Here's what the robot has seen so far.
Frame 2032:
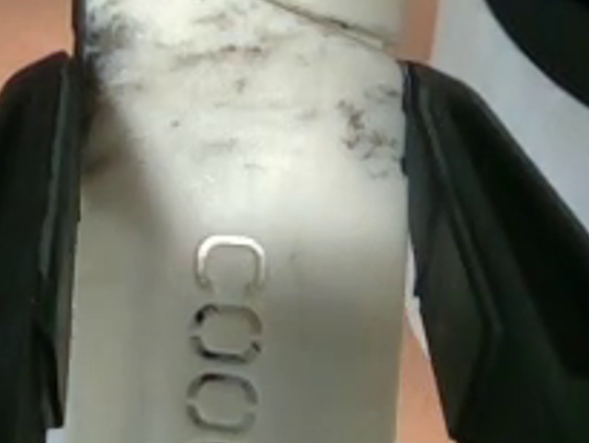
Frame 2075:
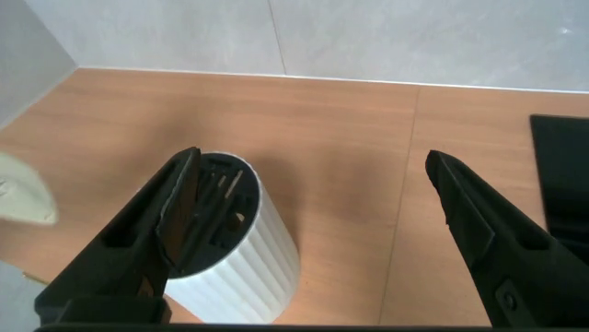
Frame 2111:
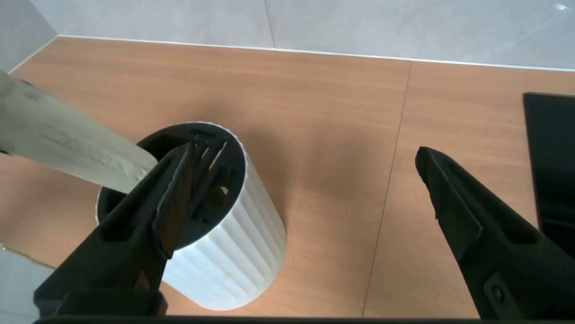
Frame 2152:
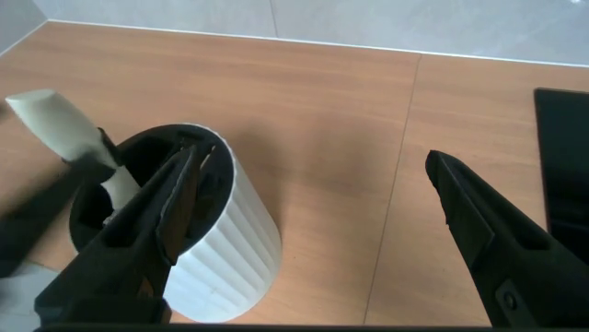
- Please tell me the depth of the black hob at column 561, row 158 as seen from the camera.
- Approx. 42.2 centimetres
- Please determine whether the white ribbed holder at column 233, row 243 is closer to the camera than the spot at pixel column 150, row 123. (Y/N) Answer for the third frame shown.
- Y
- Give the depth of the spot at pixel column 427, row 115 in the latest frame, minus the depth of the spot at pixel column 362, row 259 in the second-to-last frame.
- 12.1 centimetres
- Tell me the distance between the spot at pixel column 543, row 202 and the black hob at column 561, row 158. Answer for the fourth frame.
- Approx. 8.4 centimetres
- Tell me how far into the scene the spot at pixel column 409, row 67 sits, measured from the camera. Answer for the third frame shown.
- Approx. 59.6 centimetres
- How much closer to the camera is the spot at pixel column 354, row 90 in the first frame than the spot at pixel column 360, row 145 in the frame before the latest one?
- 33.8 centimetres
